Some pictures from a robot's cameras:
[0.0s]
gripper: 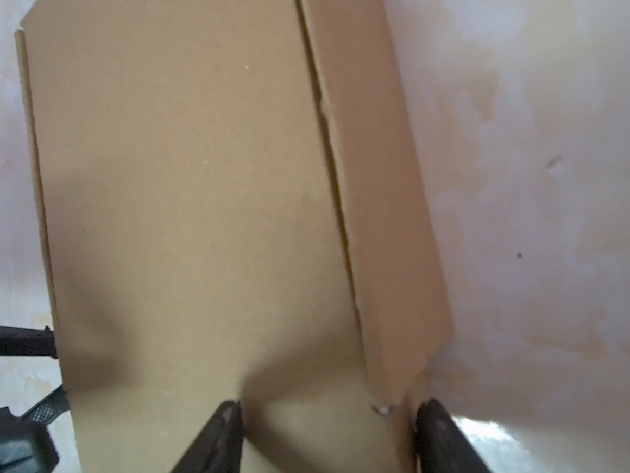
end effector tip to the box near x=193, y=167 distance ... 7 centimeters
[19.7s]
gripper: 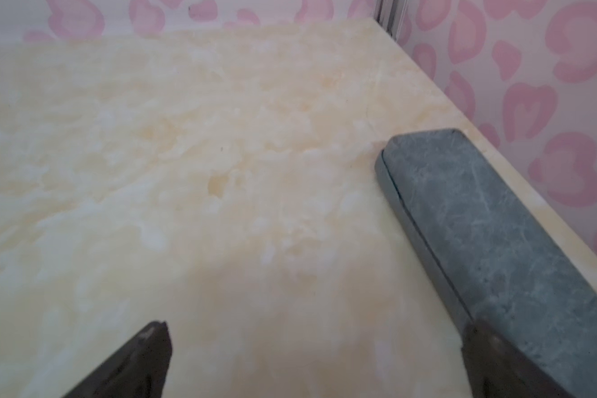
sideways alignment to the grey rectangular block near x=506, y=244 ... right 11 centimeters
